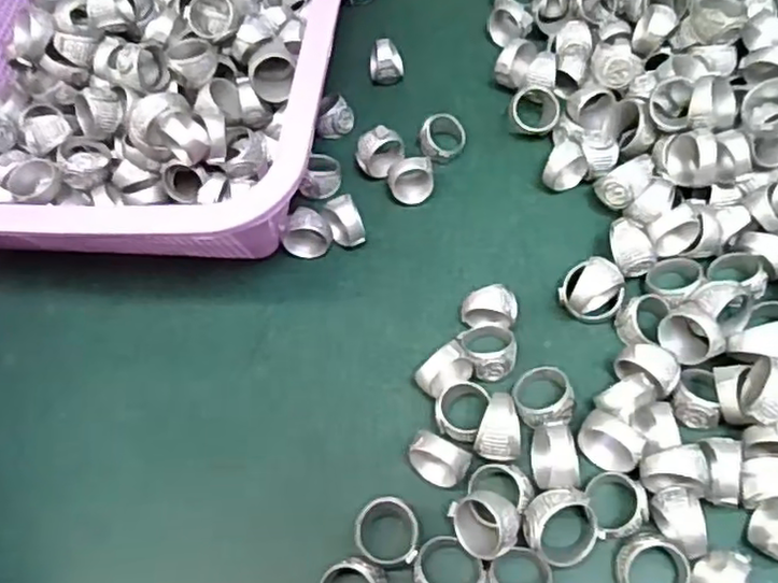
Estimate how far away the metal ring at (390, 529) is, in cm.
28.4
